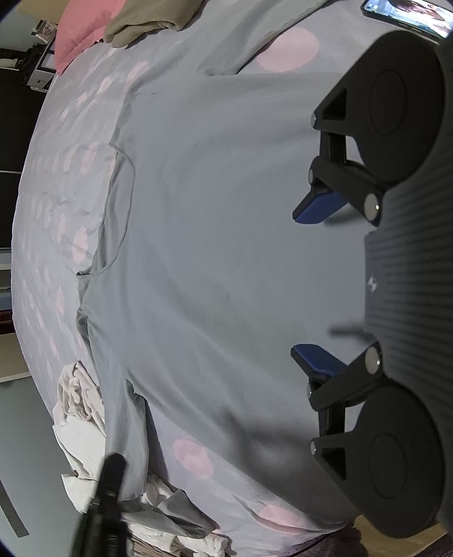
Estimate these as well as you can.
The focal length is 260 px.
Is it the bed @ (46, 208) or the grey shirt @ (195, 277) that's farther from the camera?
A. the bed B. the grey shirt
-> A.
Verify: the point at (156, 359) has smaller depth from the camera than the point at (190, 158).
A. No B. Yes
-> A.
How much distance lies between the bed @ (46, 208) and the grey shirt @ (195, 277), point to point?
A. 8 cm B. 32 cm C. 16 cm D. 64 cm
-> D.
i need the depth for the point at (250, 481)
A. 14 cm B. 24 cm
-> B.
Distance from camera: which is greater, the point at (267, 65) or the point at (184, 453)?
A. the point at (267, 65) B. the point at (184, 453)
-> B.
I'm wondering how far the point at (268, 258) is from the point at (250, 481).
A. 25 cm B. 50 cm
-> A.
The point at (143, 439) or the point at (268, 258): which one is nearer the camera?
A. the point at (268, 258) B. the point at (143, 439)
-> A.
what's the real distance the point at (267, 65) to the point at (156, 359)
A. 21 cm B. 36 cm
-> B.
